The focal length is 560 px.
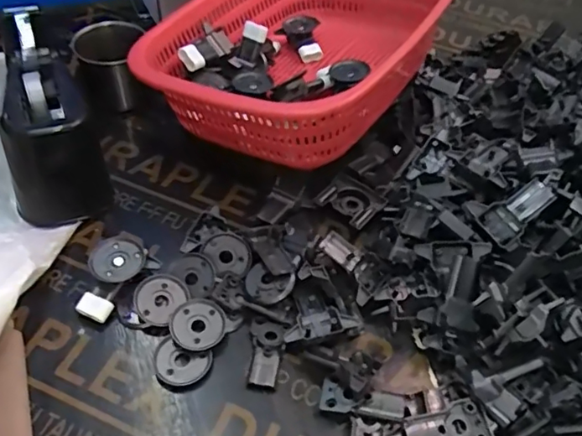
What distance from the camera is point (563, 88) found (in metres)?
0.568

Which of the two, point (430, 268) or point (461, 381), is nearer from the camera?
point (461, 381)

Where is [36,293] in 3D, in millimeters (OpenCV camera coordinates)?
(-206, 61, 449)

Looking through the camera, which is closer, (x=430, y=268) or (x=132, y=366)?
(x=132, y=366)

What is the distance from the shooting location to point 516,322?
1.302ft

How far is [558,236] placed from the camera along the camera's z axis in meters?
0.415

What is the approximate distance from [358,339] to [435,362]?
2.42 inches

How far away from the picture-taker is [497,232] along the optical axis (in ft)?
1.483

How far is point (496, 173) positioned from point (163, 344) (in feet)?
1.020

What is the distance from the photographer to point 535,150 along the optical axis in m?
0.486

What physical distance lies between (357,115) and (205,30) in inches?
7.90

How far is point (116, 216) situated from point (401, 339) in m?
0.274

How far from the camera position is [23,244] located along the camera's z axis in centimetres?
47.1

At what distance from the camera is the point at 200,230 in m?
0.482

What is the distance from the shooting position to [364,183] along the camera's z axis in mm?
537

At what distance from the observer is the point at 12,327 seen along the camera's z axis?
0.422 meters

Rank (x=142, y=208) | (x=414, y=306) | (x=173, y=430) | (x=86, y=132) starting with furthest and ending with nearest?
1. (x=86, y=132)
2. (x=142, y=208)
3. (x=414, y=306)
4. (x=173, y=430)

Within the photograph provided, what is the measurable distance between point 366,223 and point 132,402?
0.806 feet

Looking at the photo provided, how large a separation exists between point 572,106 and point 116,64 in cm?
44.1

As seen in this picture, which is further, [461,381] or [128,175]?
[128,175]

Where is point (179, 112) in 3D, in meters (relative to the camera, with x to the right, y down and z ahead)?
(-0.107, -0.101, 0.533)

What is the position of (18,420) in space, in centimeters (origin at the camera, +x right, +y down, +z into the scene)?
(-18.9, 14.1, 38.6)

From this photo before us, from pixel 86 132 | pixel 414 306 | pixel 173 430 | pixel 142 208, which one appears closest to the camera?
pixel 173 430
